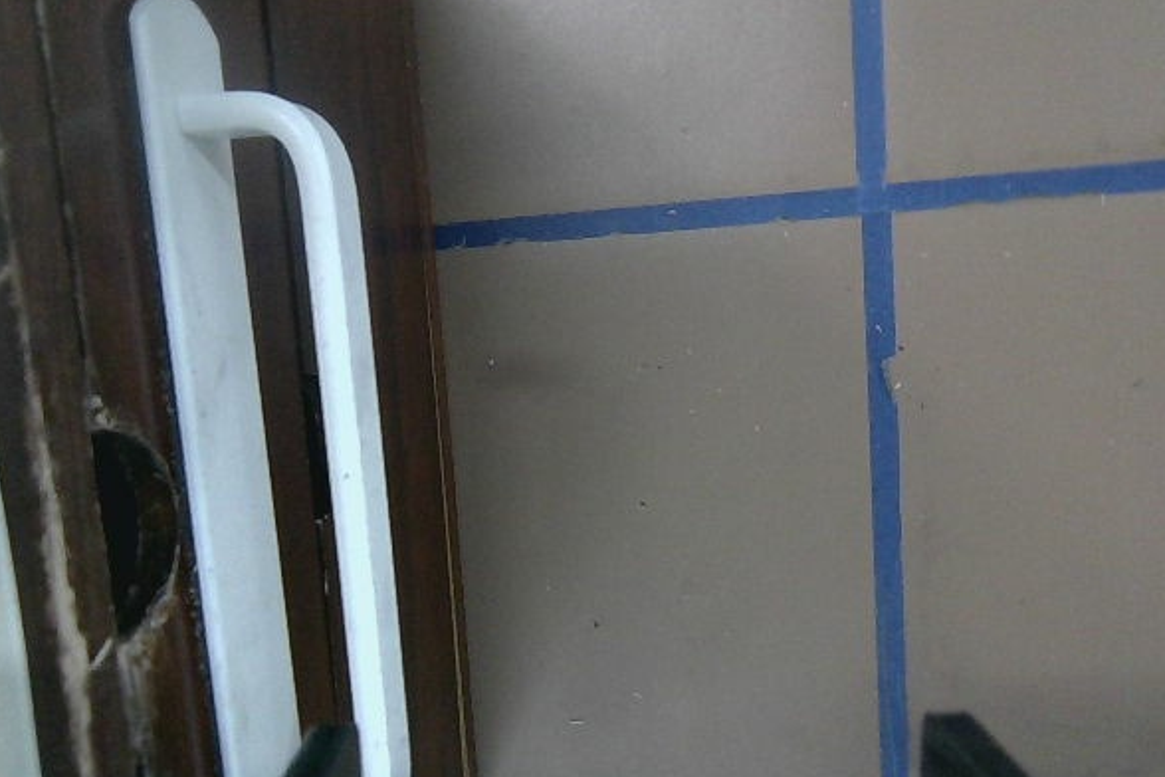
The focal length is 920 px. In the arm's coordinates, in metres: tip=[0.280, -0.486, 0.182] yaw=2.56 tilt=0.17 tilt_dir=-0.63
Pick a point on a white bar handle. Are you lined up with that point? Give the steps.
White bar handle: pixel (191, 119)
Going straight down, the gripper lands at: (687, 513)
Offset right in the image ≈ -0.086 m
Offset up in the image ≈ 0.113 m
Image right, in the arm's axes = (cos(yaw), sin(yaw)) = (cos(2.56), sin(2.56)) = (-0.836, 0.549)
Image up, in the arm's axes = (-sin(yaw), cos(yaw)) = (-0.549, -0.836)
Move = offset right × image right + offset up × image up = -0.086 × (-0.836, 0.549) + 0.113 × (-0.549, -0.836) = (0.010, -0.142) m
New position = tip + move = (0.280, -0.486) + (0.010, -0.142) = (0.290, -0.628) m
Length of the move = √(0.010² + (-0.142)²) = 0.142 m
Lined up (within 0.02 m)? 0.142 ≥ 0.02, so no
